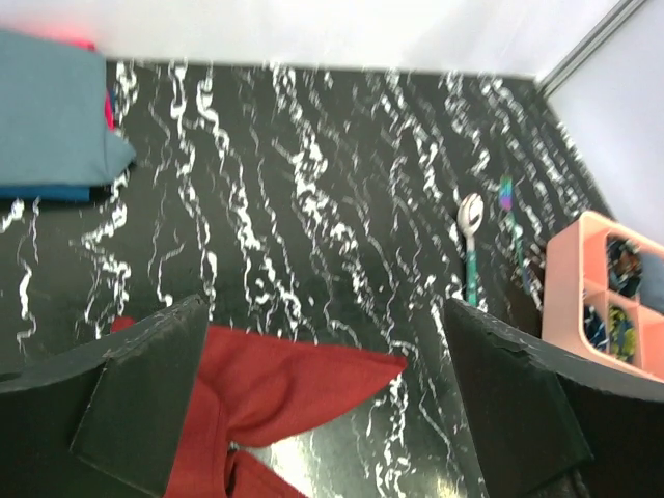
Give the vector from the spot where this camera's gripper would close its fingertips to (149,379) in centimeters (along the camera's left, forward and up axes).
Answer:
(4.5, -4.8, -1.3)

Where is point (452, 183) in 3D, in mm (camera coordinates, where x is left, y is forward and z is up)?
(-203, 687, 118)

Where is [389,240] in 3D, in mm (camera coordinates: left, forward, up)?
(-83, 598, 19)

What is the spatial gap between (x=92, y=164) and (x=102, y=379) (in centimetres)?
47.1

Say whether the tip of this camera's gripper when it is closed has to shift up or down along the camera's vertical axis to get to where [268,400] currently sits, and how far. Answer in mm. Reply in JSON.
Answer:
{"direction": "down", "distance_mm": 139}

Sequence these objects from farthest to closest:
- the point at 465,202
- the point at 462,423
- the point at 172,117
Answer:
the point at 465,202 → the point at 172,117 → the point at 462,423

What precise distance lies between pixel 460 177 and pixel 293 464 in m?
0.515

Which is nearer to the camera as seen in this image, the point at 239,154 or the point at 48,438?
the point at 48,438

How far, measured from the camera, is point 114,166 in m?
0.490

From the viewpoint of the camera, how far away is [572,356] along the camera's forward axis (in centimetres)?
9.0

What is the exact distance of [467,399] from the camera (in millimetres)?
124

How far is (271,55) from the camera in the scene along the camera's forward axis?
0.658 meters

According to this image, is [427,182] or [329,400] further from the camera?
[427,182]

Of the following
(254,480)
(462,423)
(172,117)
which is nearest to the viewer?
(254,480)

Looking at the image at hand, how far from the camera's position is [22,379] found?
0.226 ft

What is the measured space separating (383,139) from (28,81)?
1.607 ft

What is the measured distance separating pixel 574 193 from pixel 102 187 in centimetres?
80.1

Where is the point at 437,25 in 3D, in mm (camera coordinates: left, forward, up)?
(-179, 690, 392)

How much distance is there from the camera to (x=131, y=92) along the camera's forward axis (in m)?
0.570

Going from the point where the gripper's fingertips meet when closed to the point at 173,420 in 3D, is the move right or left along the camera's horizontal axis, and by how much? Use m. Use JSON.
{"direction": "left", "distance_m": 0.045}

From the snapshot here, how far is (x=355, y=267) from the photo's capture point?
563 millimetres

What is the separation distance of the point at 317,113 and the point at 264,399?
0.449 m

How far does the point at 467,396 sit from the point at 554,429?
0.050 metres

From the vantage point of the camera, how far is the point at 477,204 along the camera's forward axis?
0.645 meters

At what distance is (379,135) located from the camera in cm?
67.9

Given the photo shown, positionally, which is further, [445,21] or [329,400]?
[445,21]

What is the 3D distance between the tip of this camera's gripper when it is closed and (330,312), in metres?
0.379
